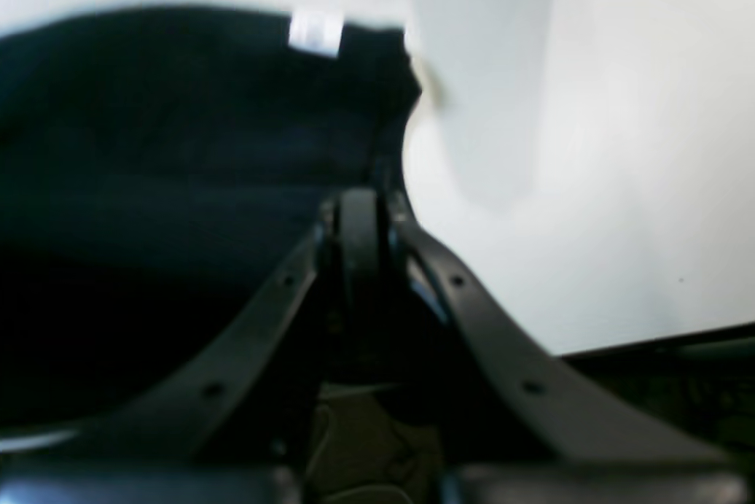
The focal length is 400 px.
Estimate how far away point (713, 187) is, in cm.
29.7
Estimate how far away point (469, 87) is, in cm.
29.5
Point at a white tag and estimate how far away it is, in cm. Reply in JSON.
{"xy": [316, 32], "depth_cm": 26.3}
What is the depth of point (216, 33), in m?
0.253
